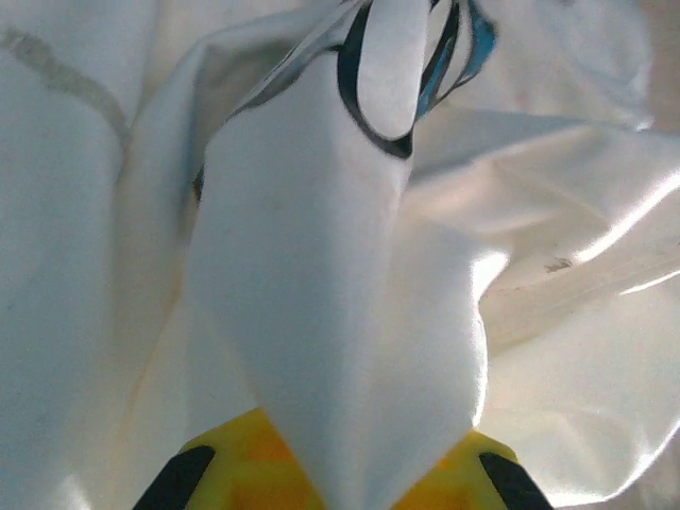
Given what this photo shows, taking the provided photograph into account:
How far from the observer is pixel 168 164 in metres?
0.149

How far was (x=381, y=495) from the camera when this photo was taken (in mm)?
55

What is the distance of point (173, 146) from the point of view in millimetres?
150

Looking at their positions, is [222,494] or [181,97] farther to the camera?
[181,97]

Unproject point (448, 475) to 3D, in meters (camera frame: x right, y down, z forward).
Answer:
(0.015, 0.031, 0.057)

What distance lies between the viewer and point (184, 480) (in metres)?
0.055

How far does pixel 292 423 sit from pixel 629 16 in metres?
0.565

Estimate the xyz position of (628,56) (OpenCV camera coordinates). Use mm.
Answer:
(297, -203, 421)

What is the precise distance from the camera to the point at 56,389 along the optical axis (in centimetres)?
12.1

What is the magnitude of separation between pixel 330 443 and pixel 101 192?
0.116 m

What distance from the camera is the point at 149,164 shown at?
14.5 centimetres

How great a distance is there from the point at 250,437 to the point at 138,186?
0.356 feet

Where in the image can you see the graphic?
(425, 64)

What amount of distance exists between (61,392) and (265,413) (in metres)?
0.085

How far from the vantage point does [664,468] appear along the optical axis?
0.407 metres

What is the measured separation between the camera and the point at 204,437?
6.6 cm
